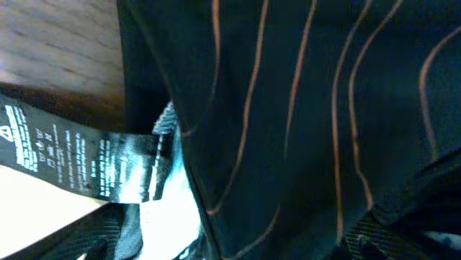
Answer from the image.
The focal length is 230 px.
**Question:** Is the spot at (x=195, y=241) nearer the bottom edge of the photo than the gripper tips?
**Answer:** yes

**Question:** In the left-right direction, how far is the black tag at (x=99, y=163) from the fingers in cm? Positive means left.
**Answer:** 4.1

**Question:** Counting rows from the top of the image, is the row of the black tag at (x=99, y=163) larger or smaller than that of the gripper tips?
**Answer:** smaller

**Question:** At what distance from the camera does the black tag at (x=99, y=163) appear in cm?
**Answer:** 7.4

